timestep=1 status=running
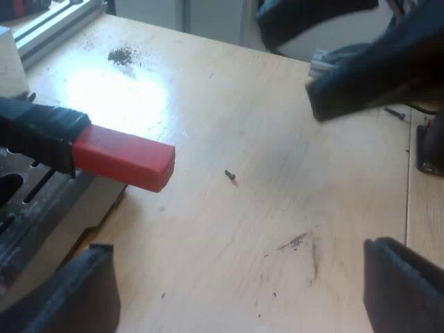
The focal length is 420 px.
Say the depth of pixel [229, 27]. 129.0 cm
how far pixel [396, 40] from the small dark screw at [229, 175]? 24.6 cm
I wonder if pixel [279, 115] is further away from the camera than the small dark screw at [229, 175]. Yes
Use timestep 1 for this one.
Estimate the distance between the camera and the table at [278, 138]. 46.4 cm
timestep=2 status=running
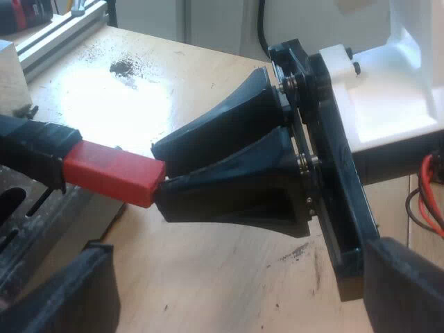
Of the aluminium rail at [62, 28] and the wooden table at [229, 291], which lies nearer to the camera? The wooden table
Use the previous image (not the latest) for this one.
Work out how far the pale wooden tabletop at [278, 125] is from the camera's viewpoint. 48.2 cm
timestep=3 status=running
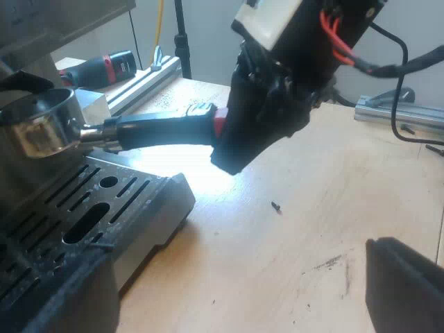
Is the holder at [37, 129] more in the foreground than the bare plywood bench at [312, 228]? Yes
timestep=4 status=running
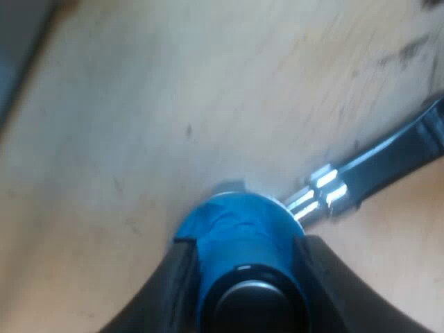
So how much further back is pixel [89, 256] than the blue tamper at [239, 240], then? 7.9 cm
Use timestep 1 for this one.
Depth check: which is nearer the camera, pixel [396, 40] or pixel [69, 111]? Pixel [396, 40]
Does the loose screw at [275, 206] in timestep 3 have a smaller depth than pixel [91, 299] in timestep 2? No
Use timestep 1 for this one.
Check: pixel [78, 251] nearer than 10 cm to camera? No
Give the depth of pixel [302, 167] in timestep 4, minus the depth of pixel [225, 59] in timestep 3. -121.3 cm
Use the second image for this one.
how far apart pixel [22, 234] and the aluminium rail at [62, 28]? 38.5 cm
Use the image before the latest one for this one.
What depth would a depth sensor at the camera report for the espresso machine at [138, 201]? 41.2 cm
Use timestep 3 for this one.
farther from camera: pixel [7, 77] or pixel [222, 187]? Pixel [222, 187]
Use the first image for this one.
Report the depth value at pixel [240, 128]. 47.2 cm
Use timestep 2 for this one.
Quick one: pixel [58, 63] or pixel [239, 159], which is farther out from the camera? Pixel [58, 63]
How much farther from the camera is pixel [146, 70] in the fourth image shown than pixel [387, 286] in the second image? 10.4 cm
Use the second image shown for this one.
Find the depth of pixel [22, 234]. 28.9 cm
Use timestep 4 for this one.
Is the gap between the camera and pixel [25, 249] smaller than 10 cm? No
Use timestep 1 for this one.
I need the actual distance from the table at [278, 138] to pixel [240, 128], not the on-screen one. 4.4 cm
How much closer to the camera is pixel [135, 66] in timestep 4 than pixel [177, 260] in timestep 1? 13.4 cm
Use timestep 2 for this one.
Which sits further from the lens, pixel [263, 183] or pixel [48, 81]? Pixel [48, 81]
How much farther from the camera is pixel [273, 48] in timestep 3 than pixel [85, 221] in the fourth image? 3.9 cm
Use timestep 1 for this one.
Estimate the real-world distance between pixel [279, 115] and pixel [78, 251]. 27.5 cm
